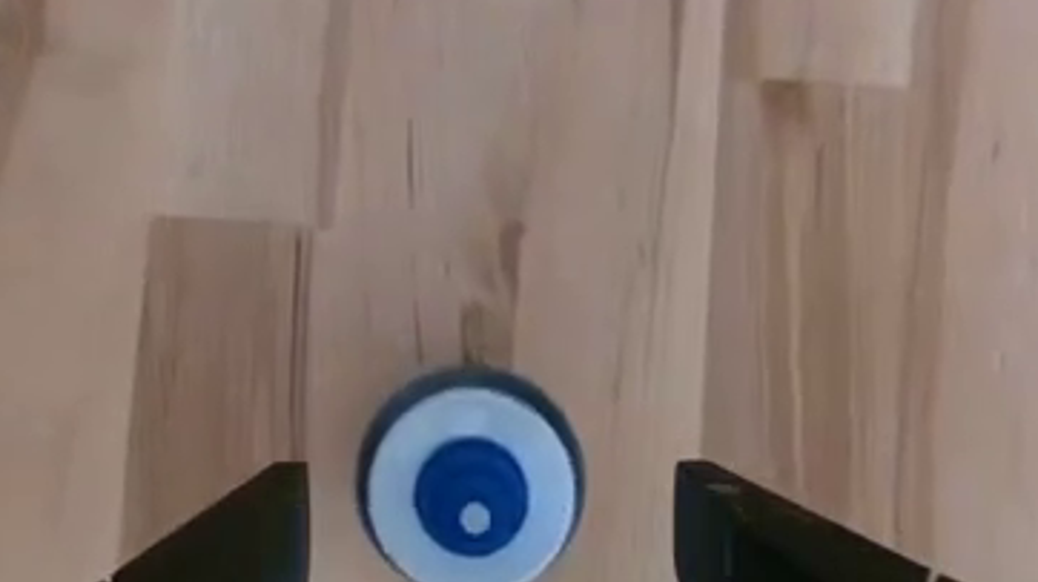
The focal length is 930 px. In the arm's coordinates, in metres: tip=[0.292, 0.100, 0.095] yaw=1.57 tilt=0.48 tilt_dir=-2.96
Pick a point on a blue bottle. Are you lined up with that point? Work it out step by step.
Blue bottle: at (468, 485)
Where the gripper would land: (502, 494)
Error right in the image: about -0.004 m
Error up in the image: about 0.001 m
Image right, in the arm's axes = (cos(yaw), sin(yaw)) = (cos(1.57), sin(1.57)) = (0.001, 1.000)
Image up, in the arm's axes = (-sin(yaw), cos(yaw)) = (-1.000, 0.001)
Move = error right * image right + error up * image up = -0.004 * (0.001, 1.000) + 0.001 * (-1.000, 0.001) = (-0.001, -0.004) m
New position = tip + move = (0.292, 0.100) + (-0.001, -0.004) = (0.291, 0.096) m
Length of the move = sqrt((-0.001)^2 + (-0.004)^2) = 0.004 m
Lined up (within 0.02 m)? 0.004 < 0.02, so yes
